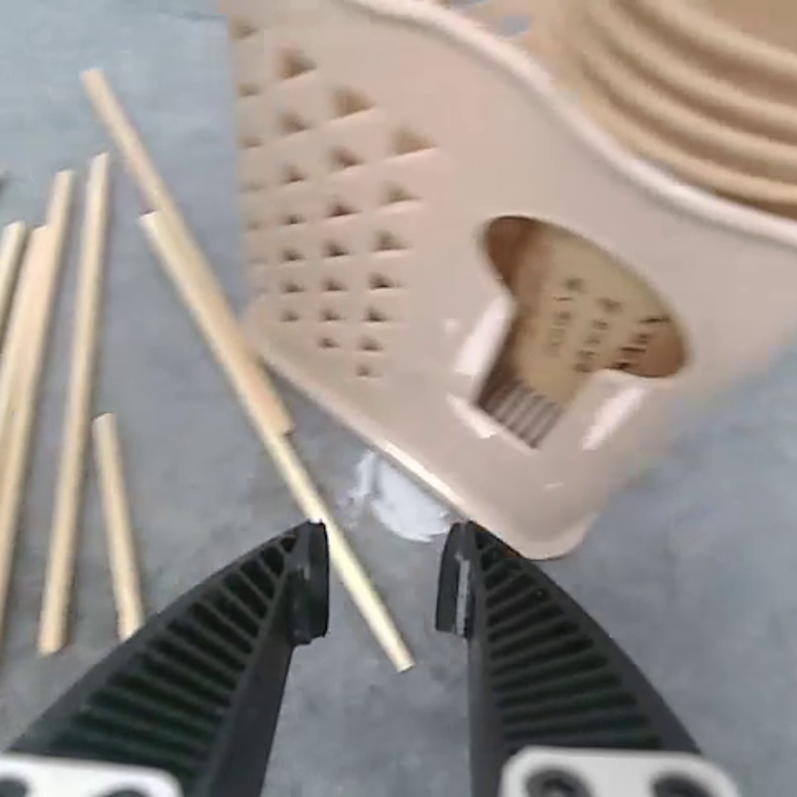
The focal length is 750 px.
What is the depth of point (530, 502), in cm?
23.3
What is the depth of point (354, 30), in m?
0.138
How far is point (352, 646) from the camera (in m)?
0.229
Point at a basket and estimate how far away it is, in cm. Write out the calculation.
Pixel: (387, 249)
Edge pixels: (234, 70), (710, 398)
Apparent size = sqrt((710 - 234)^2 + (398 - 70)^2) = 578 px
Actual size: about 12.8 cm
Distance from the camera = focal length * actual size / apparent size = 750 * 12.8 / 578 = 16.6 cm
